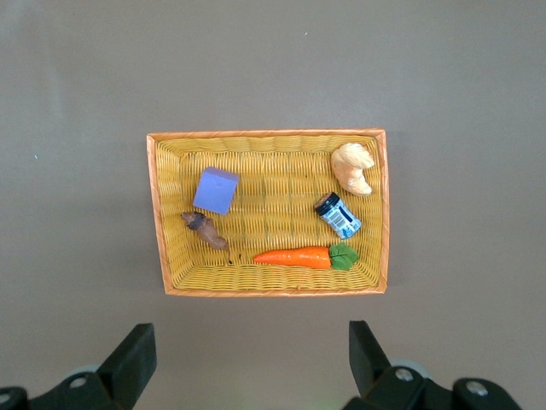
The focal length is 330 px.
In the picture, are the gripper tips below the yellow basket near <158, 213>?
Yes.
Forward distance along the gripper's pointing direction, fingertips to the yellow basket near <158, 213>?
39.6 cm.
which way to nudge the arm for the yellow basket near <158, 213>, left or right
Left.
